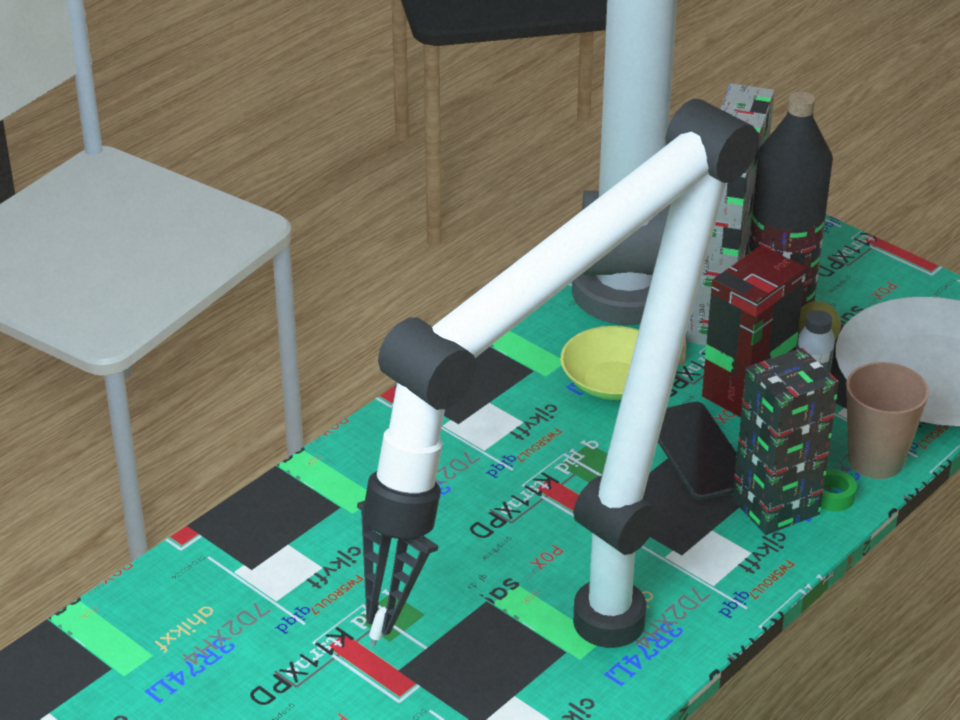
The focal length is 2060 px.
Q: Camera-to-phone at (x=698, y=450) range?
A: 2.36 m.
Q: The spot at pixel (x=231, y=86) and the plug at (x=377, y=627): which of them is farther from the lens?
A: The spot at pixel (x=231, y=86).
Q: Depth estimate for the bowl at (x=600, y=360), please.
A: 2.50 m.
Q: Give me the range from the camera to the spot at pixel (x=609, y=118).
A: 2.43 m.
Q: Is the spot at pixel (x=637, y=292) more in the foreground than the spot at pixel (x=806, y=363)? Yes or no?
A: No.
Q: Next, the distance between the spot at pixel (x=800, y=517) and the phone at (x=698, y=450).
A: 0.15 m.
